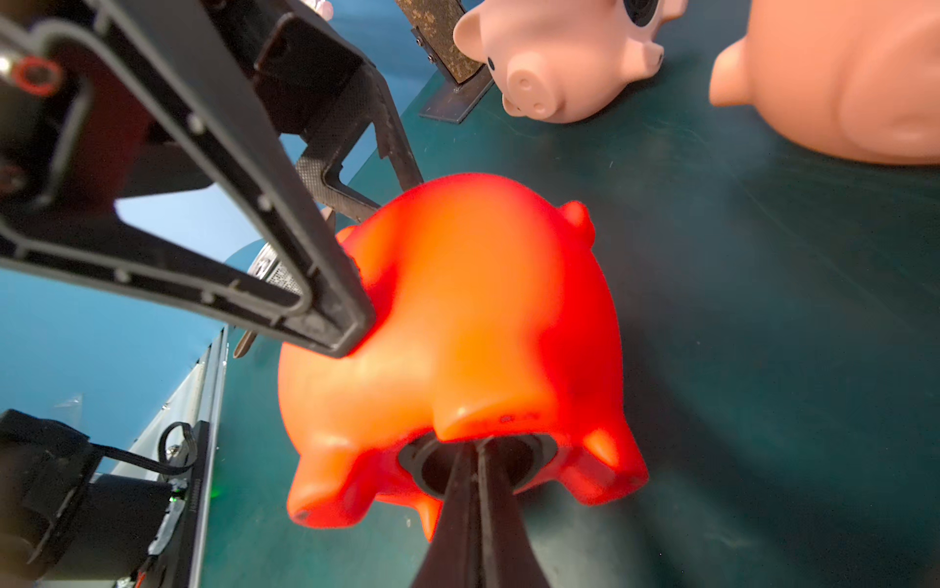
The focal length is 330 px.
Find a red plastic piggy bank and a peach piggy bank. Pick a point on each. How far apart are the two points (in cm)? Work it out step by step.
Red plastic piggy bank: pixel (487, 354), depth: about 7.3 cm
Peach piggy bank: pixel (563, 52), depth: about 19.1 cm
Offset across the image: about 14.5 cm
Depth offset = 19.1 - 7.3 = 11.8 cm
Total distance = sqrt(offset across the image^2 + depth offset^2) = sqrt(14.5^2 + 11.8^2) = 18.7 cm
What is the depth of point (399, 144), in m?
0.154
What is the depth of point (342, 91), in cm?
15.5
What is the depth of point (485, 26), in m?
0.205
